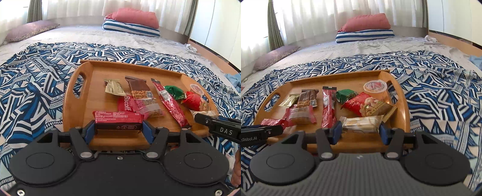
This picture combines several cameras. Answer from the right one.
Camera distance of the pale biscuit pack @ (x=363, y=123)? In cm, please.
Maybe 13.0 centimeters.

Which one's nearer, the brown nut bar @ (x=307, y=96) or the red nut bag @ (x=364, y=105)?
the red nut bag

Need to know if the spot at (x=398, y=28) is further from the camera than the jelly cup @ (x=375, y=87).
yes

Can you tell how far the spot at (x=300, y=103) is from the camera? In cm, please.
24.0 centimeters or so.

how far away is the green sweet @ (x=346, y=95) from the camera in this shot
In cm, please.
Approximately 23.0 centimeters.

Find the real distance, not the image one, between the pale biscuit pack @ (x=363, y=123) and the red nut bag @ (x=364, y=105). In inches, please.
approx 2.2 inches

